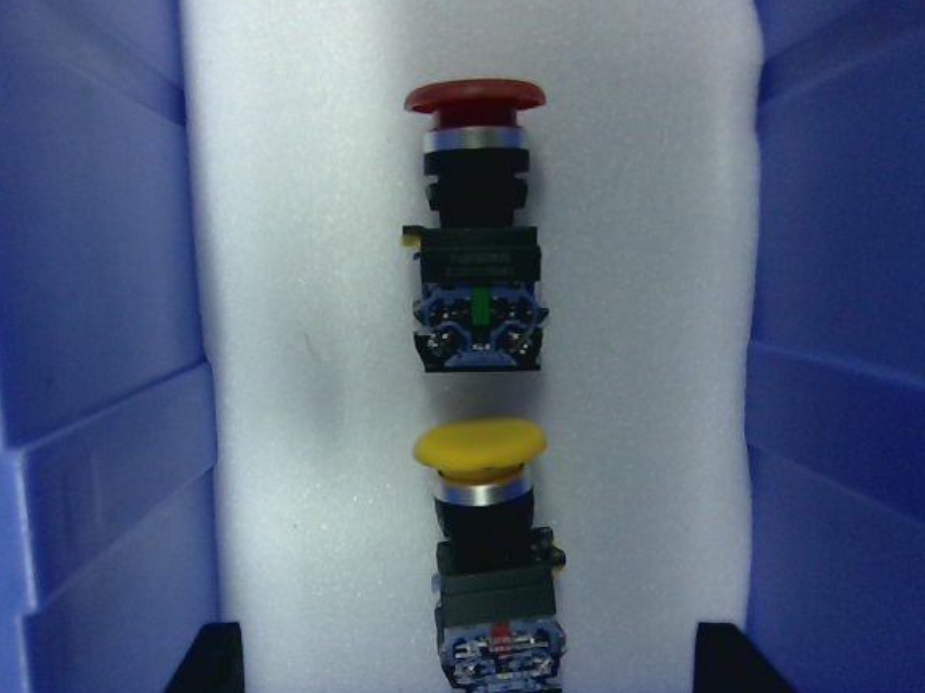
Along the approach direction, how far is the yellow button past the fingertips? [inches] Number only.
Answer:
2.1
